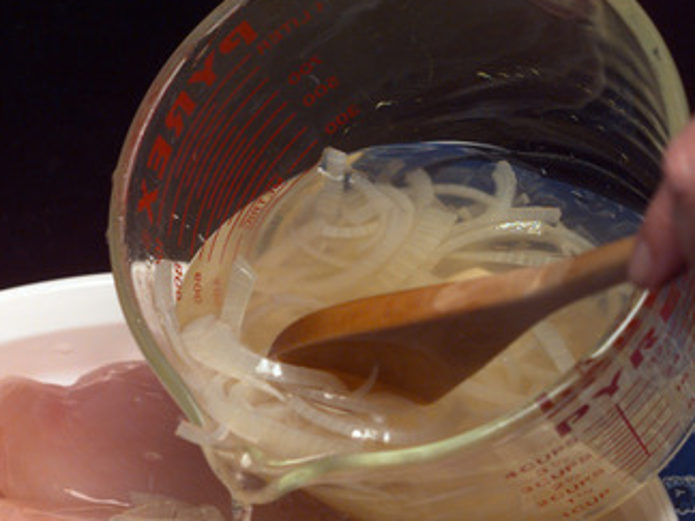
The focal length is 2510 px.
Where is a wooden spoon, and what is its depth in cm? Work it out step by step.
Pixel: (445, 324)
Endpoints: (269, 354), (625, 273)
Apparent size = sqrt((625 - 269)^2 + (354 - 273)^2) = 365 px
Physical size: about 9.3 cm
Depth = focal length * physical size / apparent size = 2510 * 9.3 / 365 = 64.0 cm
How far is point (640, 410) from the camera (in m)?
0.633
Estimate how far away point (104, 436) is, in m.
0.764
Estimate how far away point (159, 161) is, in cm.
69.3
